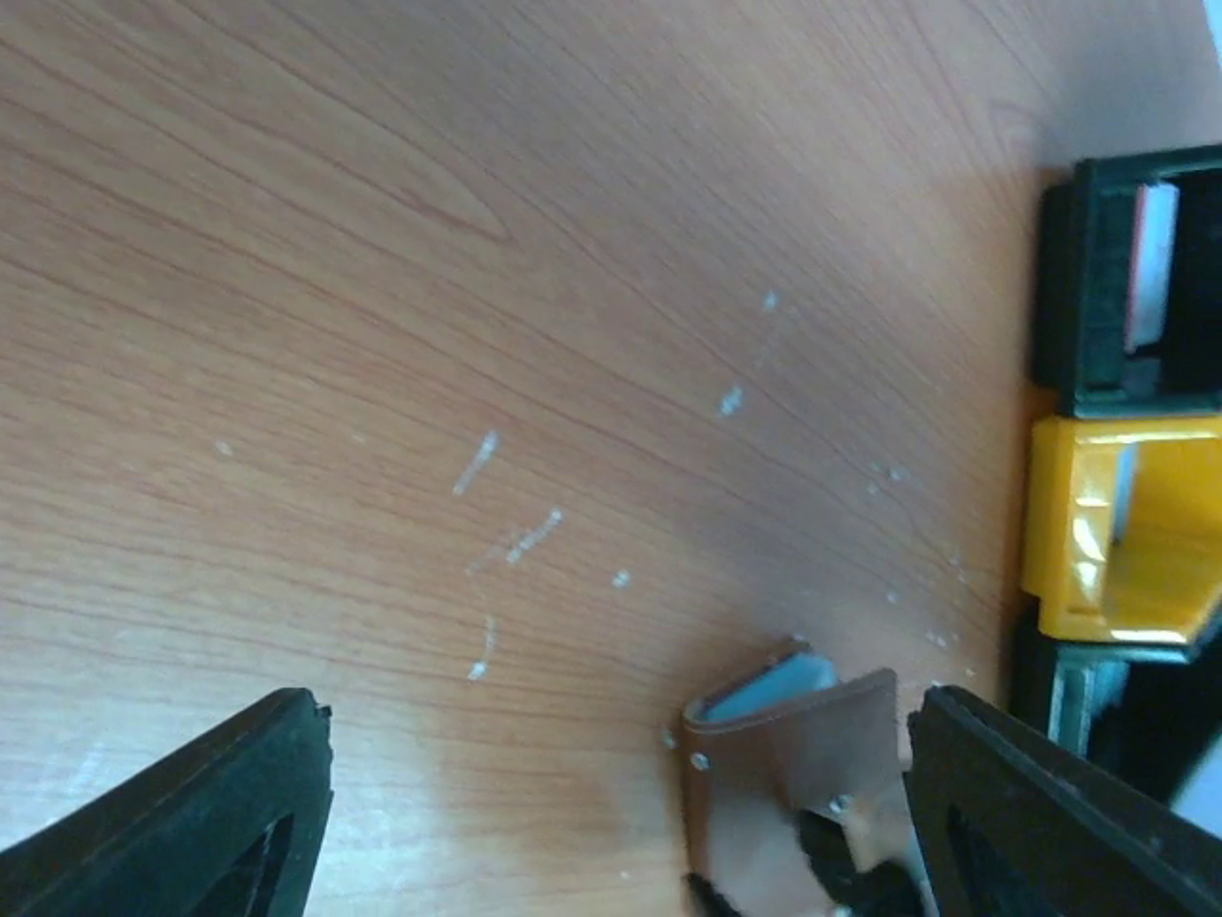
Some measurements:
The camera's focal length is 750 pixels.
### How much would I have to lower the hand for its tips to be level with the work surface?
~11.1 centimeters

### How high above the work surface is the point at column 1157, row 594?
~5.9 centimeters

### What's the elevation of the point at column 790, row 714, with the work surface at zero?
~2.7 centimeters

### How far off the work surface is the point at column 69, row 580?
~0.0 centimeters

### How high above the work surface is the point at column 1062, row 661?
~3.5 centimeters

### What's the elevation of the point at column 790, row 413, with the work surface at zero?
~0.0 centimeters

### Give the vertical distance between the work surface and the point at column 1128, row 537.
~2.4 centimeters

